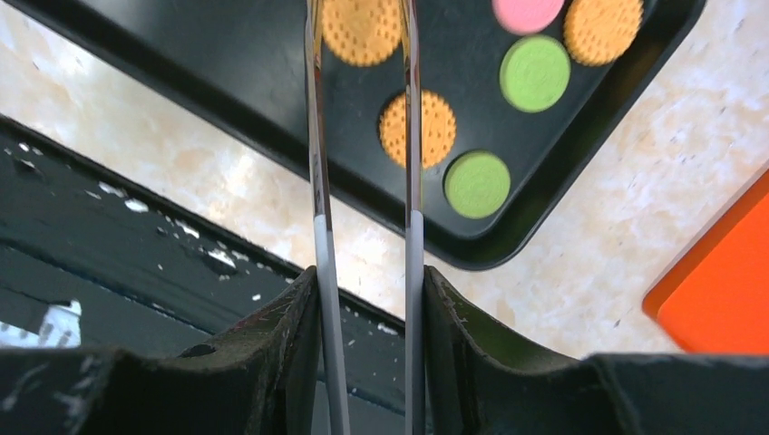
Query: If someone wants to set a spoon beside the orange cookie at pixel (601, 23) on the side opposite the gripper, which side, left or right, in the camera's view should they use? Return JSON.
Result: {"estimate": "right"}
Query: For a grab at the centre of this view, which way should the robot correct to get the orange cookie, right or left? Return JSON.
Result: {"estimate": "right"}
